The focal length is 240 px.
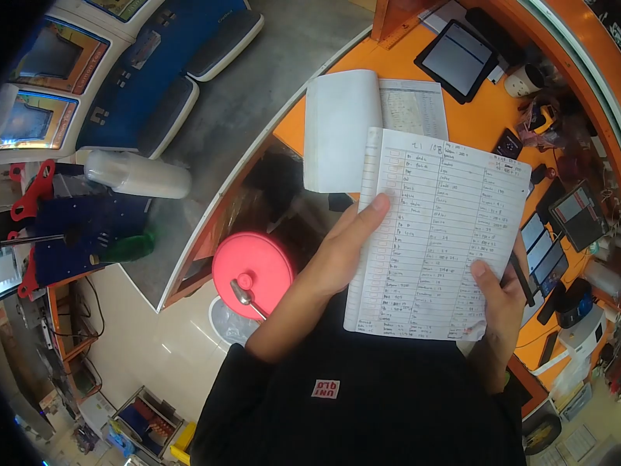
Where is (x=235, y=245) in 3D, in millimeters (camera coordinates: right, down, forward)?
(-273, 43, 845)

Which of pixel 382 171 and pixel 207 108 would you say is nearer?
pixel 382 171

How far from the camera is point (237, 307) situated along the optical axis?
87.2 cm

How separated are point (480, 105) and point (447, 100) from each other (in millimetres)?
111

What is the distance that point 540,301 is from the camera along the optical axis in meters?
0.502

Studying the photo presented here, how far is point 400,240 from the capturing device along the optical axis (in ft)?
0.692

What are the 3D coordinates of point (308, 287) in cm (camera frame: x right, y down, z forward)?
(-0.2, 5.6, 23.9)

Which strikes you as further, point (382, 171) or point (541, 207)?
point (541, 207)

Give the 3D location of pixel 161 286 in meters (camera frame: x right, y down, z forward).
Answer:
(-0.523, 0.179, 0.698)

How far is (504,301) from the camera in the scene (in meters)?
0.172

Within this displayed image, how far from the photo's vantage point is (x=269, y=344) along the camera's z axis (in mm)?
308

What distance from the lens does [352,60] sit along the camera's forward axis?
50.2 cm

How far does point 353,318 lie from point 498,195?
0.648 ft

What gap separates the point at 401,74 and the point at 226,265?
84.8 cm

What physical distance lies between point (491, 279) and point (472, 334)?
7.6cm

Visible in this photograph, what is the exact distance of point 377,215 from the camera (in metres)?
0.190

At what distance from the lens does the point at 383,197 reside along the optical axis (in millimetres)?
189

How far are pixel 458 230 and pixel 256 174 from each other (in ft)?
2.926

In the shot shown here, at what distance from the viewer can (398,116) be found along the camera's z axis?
509mm

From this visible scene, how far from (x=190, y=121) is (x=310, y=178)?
0.437m
